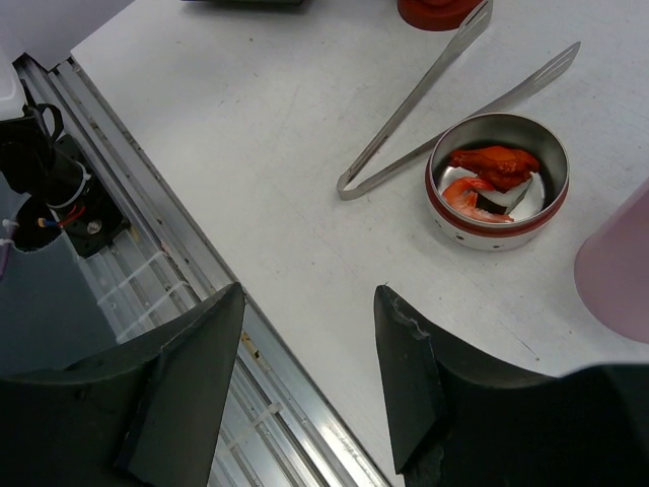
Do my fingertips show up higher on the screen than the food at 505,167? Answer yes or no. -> no
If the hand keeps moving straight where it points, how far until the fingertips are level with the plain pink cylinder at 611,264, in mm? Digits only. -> 83
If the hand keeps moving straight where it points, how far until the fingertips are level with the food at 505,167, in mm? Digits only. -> 174
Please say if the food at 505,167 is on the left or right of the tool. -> right
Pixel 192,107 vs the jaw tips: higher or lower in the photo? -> higher
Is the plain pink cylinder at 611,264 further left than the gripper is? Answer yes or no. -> no
